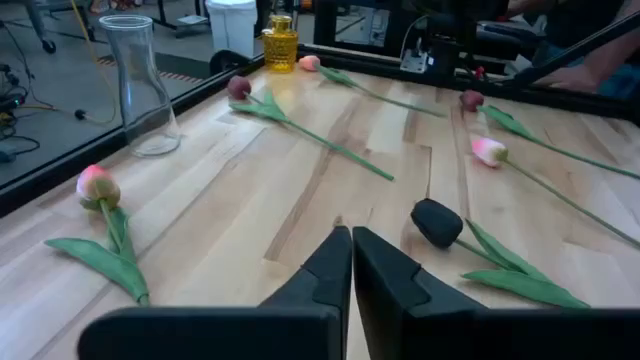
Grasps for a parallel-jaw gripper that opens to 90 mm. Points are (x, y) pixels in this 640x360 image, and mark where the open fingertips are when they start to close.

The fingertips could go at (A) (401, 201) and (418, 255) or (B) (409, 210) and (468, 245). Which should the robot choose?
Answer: B

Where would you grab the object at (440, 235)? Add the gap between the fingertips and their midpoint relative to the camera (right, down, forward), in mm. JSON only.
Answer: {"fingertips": [[400, 236], [464, 231]], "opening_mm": 65, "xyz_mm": [102, 47, 299]}

